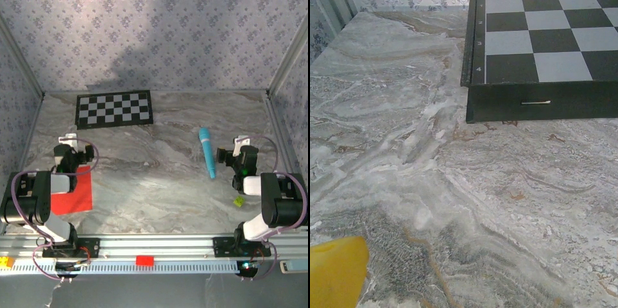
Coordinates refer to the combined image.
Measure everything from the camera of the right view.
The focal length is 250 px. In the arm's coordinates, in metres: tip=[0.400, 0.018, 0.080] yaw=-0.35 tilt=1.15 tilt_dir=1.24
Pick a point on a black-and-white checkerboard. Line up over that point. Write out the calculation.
Black-and-white checkerboard: pixel (581, 44)
Spot straight below the gripper: (494, 289)
Error right in the picture ≈ 0.077 m
Error up in the picture ≈ 0.182 m
Picture right, in the arm's axes = (cos(yaw), sin(yaw)) = (cos(-0.35), sin(-0.35)) = (0.939, -0.343)
Picture up, in the arm's axes = (-sin(yaw), cos(yaw)) = (0.343, 0.939)
Move = error right × picture right + error up × picture up = 0.077 × (0.939, -0.343) + 0.182 × (0.343, 0.939) = (0.135, 0.144) m
Goal = tip + move = (0.400, 0.018) + (0.135, 0.144) = (0.535, 0.162) m
Distance to move = √(0.135² + 0.144²) = 0.197 m
Already lined up (within 0.02 m)? 0.197 ≥ 0.02, so no
